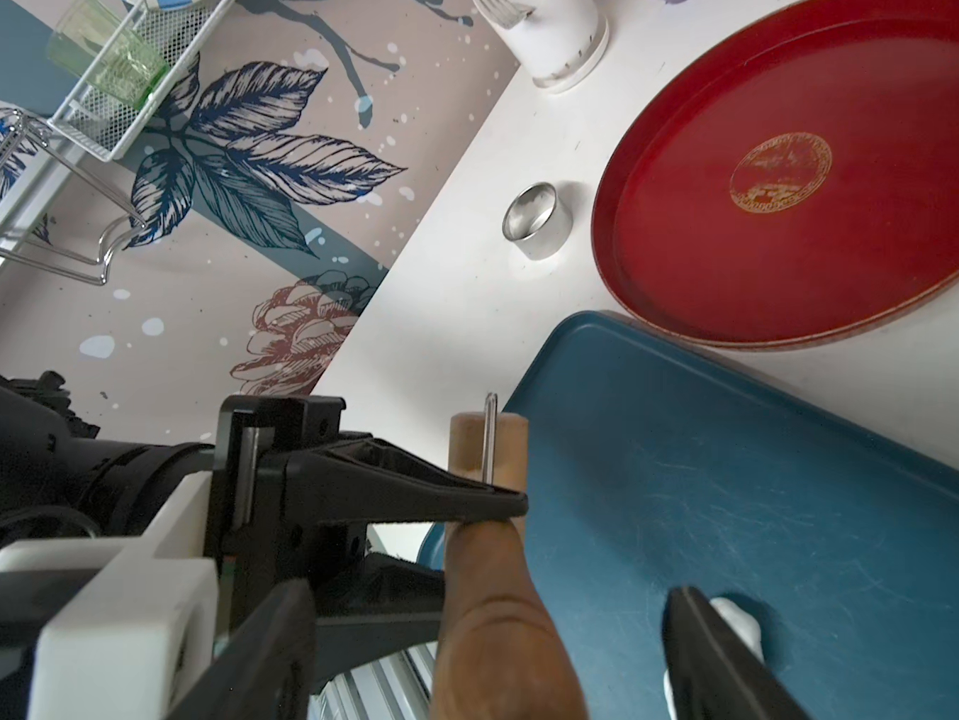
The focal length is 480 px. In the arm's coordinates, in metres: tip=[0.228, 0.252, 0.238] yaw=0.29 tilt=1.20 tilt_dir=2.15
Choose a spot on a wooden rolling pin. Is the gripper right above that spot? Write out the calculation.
Wooden rolling pin: pixel (510, 716)
Spot straight below the gripper: (772, 678)
Gap right in the picture ~ 0.012 m (as if seen from straight overhead; perspective puts the point's pixel left of the landing spot)
Gap up in the picture ~ -0.016 m
Picture right, in the arm's axes = (cos(yaw), sin(yaw)) = (cos(0.29), sin(0.29)) = (0.958, 0.286)
Picture up, in the arm's axes = (-sin(yaw), cos(yaw)) = (-0.286, 0.958)
Move = gap right * picture right + gap up * picture up = 0.012 * (0.958, 0.286) + (-0.016) * (-0.286, 0.958) = (0.016, -0.012) m
Goal = tip + move = (0.228, 0.252) + (0.016, -0.012) = (0.244, 0.240) m
Distance to move = sqrt(0.016**2 + (-0.012)**2) = 0.02000 m
Lined up (within 0.02 m)? 0.02000 >= 0.02, so no
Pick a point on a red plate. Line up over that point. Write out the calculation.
Red plate: pixel (855, 145)
Spot straight below the gripper: (772, 678)
Gap right in the picture ~ 0.144 m
Gap up in the picture ~ 0.292 m
Picture right, in the arm's axes = (cos(yaw), sin(yaw)) = (cos(0.29), sin(0.29)) = (0.958, 0.286)
Picture up, in the arm's axes = (-sin(yaw), cos(yaw)) = (-0.286, 0.958)
Move = gap right * picture right + gap up * picture up = 0.144 * (0.958, 0.286) + 0.292 * (-0.286, 0.958) = (0.054, 0.321) m
Goal = tip + move = (0.228, 0.252) + (0.054, 0.321) = (0.282, 0.573) m
Distance to move = sqrt(0.054**2 + 0.321**2) = 0.326 m
Already lined up (within 0.02 m)? 0.326 >= 0.02, so no
